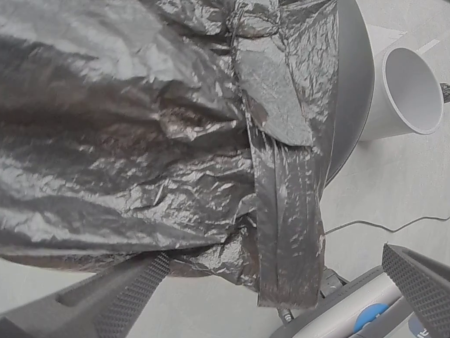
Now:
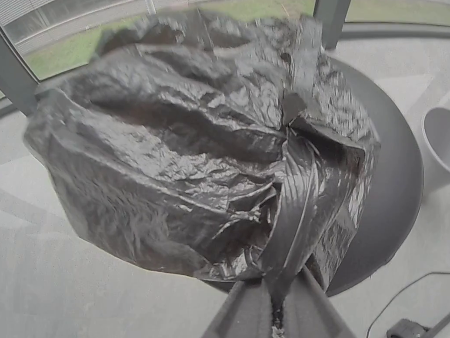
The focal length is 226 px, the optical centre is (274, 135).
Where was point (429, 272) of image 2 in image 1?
[357, 220]
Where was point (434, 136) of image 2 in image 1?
[394, 79]
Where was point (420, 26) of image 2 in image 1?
out of view
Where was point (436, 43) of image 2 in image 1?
out of view
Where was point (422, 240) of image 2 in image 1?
[356, 186]
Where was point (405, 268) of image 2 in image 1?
[333, 211]
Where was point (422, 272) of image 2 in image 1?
[349, 218]
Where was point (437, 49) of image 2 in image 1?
[420, 0]
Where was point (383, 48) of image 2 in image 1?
out of view
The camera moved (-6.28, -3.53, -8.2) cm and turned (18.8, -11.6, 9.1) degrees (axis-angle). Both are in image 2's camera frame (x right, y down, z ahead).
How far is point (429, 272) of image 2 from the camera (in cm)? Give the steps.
In image 1: (357, 220)
Lens distortion: too large to triangulate
Estimated depth ≈ 53.0 cm
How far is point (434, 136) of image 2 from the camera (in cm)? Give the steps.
In image 1: (394, 79)
Lens distortion: too large to triangulate
Estimated depth ≈ 58.3 cm
